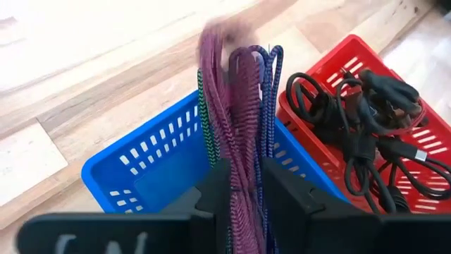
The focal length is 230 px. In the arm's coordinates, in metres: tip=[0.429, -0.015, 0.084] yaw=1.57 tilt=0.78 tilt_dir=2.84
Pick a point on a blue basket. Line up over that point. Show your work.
Blue basket: pixel (138, 175)
Going straight down, the gripper lands at: (234, 177)
Gap right in the picture ≈ -0.056 m
Gap up in the picture ≈ 0.009 m
Picture right, in the arm's axes = (cos(yaw), sin(yaw)) = (cos(1.57), sin(1.57)) = (0.001, 1.000)
Picture up, in the arm's axes = (-sin(yaw), cos(yaw)) = (-1.000, 0.001)
Move = gap right * picture right + gap up * picture up = -0.056 * (0.001, 1.000) + 0.009 * (-1.000, 0.001) = (-0.009, -0.056) m
Target = tip + move = (0.429, -0.015) + (-0.009, -0.056) = (0.420, -0.071) m
Length of the move = sqrt((-0.009)^2 + (-0.056)^2) = 0.057 m
Lined up to begin with (within 0.02 m)? 0.057 >= 0.02, so no
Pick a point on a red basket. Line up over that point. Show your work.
Red basket: pixel (353, 56)
Going straight down, the gripper lands at: (234, 177)
Gap right in the picture ≈ 0.117 m
Gap up in the picture ≈ 0.118 m
Picture right, in the arm's axes = (cos(yaw), sin(yaw)) = (cos(1.57), sin(1.57)) = (0.001, 1.000)
Picture up, in the arm's axes = (-sin(yaw), cos(yaw)) = (-1.000, 0.001)
Move = gap right * picture right + gap up * picture up = 0.117 * (0.001, 1.000) + 0.118 * (-1.000, 0.001) = (-0.118, 0.117) m
Target = tip + move = (0.429, -0.015) + (-0.118, 0.117) = (0.311, 0.102) m
Length of the move = sqrt((-0.118)^2 + 0.117^2) = 0.166 m
Lined up to begin with (within 0.02 m)? 0.166 >= 0.02, so no
